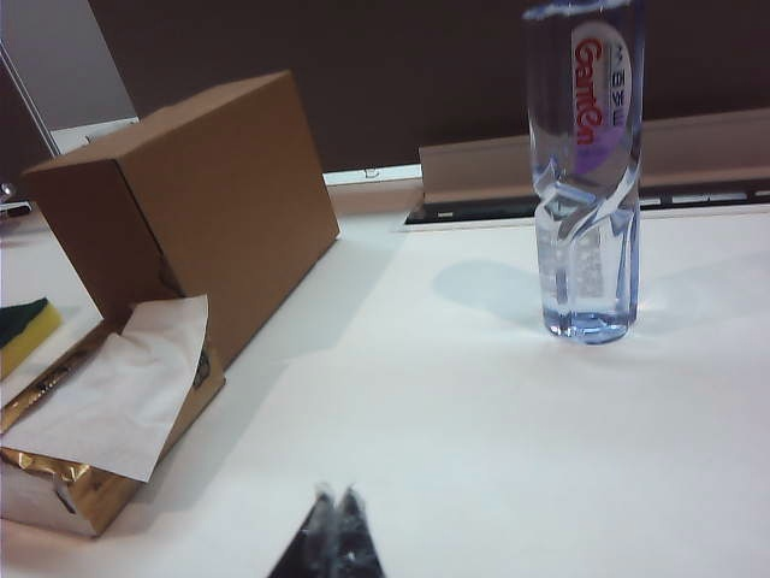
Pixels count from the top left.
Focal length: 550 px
1. Does the right side of the frame lie nearer to the bottle at [584, 42] than the left side does?
yes
2. Dragging the cardboard box at [199, 199] to the left in the image: away from the centre or toward the centre?
away from the centre
3. Which thirds line would the cardboard box at [199, 199] have to cross the centre of the frame to reach: left or right?
right
